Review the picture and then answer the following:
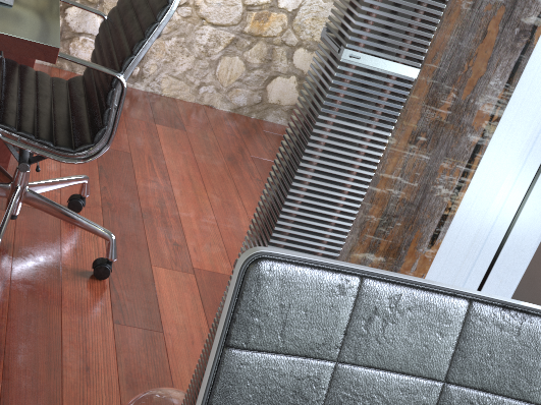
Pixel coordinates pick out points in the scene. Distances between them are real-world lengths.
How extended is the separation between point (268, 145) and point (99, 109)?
1851 millimetres

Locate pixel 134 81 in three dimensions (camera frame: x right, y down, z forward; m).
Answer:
(-0.65, -0.58, 4.27)

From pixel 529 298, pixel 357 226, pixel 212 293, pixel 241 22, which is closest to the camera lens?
pixel 357 226

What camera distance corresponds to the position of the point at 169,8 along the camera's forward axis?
2.24 metres

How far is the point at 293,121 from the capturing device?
4.38 ft

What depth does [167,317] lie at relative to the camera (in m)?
2.56

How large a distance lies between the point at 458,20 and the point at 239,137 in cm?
294

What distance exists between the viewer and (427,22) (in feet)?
4.05

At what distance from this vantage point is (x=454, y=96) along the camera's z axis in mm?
1292

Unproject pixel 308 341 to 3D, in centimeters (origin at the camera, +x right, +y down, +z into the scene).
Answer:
(4, 16, 103)

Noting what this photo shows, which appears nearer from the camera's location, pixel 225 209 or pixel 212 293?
pixel 212 293

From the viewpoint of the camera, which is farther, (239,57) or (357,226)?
(239,57)

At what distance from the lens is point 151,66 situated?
14.0ft

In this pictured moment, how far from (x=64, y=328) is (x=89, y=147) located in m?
0.48

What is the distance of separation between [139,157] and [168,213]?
45 cm

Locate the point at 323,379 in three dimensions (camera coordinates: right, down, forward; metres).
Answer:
(0.06, 0.20, 1.05)

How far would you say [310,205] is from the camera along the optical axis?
1.32 meters

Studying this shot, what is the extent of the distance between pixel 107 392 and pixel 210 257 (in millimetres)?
881

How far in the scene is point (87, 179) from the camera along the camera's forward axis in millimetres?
2871

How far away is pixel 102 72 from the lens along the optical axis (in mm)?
2420

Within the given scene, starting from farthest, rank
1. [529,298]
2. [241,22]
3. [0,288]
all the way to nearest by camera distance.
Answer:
[241,22] > [0,288] > [529,298]

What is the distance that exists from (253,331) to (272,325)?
23 millimetres

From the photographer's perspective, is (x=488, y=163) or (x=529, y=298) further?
(x=529, y=298)
